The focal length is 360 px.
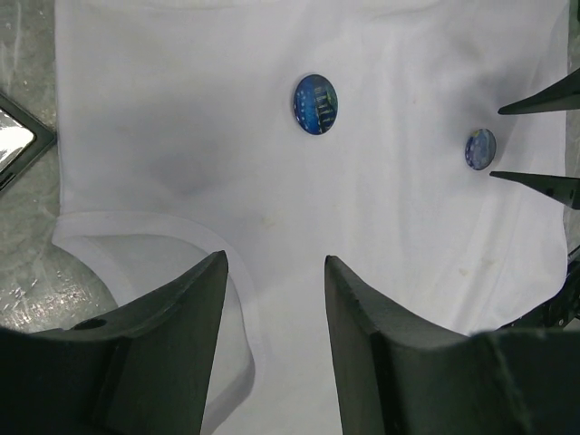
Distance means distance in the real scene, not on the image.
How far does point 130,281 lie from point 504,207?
0.409m

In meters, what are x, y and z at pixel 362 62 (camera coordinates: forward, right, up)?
(0.286, 0.060, 0.128)

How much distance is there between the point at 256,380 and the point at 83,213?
0.183 metres

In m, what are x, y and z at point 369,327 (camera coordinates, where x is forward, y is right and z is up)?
(0.075, 0.017, -0.023)

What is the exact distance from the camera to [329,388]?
33.0 centimetres

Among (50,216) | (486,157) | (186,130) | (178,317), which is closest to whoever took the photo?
(178,317)

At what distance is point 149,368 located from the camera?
0.070 m

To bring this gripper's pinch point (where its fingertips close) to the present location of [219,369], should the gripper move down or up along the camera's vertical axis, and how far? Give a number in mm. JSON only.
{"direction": "down", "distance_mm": 97}

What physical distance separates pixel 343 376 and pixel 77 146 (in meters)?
0.190

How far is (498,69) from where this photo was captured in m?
0.371

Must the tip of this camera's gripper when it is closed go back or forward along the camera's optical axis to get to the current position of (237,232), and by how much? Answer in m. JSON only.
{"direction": "forward", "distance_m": 0.110}

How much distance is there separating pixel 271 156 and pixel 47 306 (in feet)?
0.564

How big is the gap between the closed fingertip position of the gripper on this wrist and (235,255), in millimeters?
116

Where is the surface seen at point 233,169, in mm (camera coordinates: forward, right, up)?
(249, -39, 35)

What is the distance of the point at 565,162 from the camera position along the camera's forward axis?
0.478 m

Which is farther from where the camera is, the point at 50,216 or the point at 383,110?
the point at 383,110

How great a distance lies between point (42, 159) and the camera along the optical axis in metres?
0.195

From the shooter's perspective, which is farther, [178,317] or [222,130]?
[222,130]

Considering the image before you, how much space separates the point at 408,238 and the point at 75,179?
0.285 metres

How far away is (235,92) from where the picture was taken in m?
0.239

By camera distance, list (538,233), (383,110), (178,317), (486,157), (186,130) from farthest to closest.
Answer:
(538,233)
(486,157)
(383,110)
(186,130)
(178,317)

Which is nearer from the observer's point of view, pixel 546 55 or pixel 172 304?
pixel 172 304

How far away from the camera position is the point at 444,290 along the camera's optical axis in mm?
394

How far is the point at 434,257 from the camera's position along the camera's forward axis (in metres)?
0.376

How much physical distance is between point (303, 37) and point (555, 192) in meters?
0.233

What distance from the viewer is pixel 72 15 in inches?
7.41

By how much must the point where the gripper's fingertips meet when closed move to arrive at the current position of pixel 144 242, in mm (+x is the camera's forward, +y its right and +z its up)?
(79, -87, 3)
